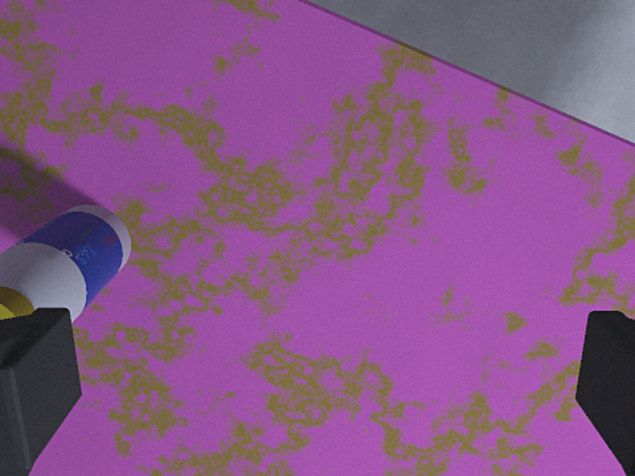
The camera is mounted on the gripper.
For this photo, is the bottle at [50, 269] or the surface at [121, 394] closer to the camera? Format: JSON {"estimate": "bottle at [50, 269]"}
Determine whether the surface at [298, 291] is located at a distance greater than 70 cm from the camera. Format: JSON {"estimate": false}
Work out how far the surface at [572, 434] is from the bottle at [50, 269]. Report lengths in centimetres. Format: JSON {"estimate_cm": 33}
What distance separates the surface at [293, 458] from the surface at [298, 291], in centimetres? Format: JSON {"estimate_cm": 12}
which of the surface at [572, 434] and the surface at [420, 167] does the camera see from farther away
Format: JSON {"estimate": "surface at [572, 434]"}
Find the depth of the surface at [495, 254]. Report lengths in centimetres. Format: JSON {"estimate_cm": 35}
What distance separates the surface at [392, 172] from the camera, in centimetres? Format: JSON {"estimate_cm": 33}
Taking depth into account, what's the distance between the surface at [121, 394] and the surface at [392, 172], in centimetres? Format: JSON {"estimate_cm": 22}
